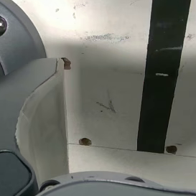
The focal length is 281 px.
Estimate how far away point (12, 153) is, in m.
0.074
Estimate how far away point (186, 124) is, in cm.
19.3
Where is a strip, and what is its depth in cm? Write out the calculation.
Pixel: (164, 44)
Endpoints: (148, 35), (183, 41)
Span in the image = √((183 - 148)² + (41 - 35)²) = 36 px
Physical span ≈ 2.0 cm
Depth = focal length · physical span / span in the image = 281 · 2.0 / 36 = 15.6 cm
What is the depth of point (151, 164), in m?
0.221
